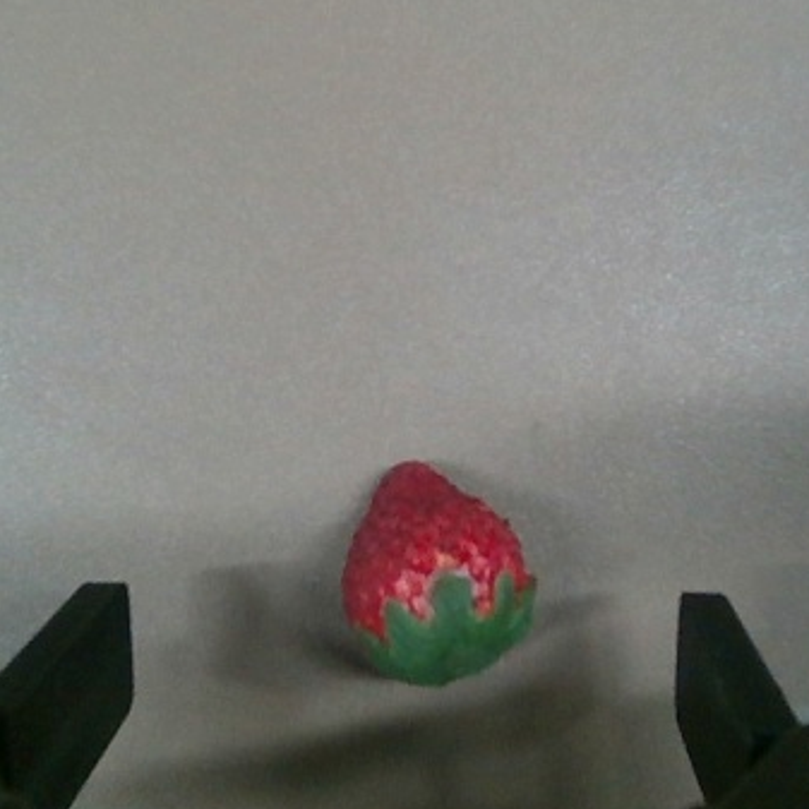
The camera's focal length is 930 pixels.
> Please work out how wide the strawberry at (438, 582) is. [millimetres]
About 31 millimetres.
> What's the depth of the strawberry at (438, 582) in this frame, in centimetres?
About 14.4 centimetres.
